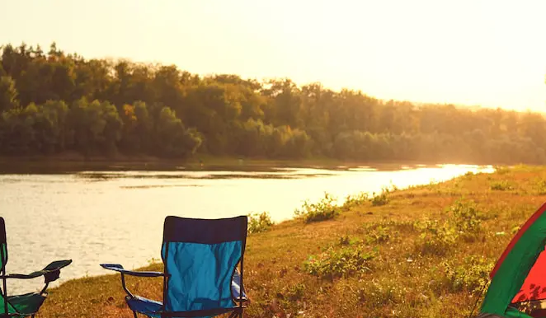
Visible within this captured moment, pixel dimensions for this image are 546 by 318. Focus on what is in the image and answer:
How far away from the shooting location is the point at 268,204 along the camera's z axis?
35.0 m

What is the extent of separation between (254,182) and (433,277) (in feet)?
149

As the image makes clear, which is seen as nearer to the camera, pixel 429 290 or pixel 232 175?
pixel 429 290

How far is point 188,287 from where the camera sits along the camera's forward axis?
6482mm

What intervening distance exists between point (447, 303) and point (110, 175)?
174 ft

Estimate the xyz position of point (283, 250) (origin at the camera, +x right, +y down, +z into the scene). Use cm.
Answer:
(24, 202, 1493)

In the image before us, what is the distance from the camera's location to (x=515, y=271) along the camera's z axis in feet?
26.2

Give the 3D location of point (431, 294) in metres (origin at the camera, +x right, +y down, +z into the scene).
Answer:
(2.28, 1.95, 9.53)

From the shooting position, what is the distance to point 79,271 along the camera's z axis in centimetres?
1641

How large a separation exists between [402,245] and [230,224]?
7918 mm

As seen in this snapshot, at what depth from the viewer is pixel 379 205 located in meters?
24.0

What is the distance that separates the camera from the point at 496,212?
1778cm

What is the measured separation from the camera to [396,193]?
30567 millimetres

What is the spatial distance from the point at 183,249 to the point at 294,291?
4.48 metres

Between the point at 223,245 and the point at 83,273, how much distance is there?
34.3 ft

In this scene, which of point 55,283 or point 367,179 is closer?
point 55,283

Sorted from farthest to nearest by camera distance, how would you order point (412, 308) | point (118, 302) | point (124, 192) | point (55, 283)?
point (124, 192)
point (55, 283)
point (118, 302)
point (412, 308)

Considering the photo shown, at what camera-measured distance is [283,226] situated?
2077 centimetres

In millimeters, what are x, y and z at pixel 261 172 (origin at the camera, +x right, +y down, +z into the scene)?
(-1268, 1557, 77095)

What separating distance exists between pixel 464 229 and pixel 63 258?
10.5m

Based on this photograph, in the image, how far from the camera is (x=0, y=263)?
6.40 meters

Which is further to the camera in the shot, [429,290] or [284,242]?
[284,242]

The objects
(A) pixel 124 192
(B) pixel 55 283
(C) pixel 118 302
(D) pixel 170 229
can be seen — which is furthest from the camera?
(A) pixel 124 192
